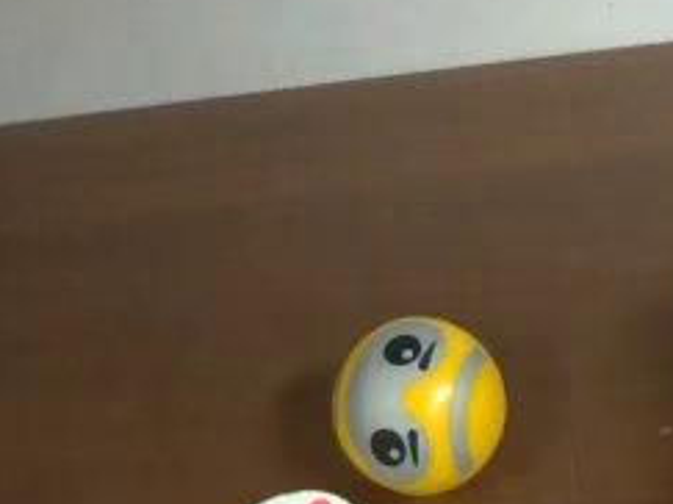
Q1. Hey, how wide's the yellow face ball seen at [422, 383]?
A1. approximately 5.6 centimeters

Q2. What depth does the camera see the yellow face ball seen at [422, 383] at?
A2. approximately 28.2 centimeters

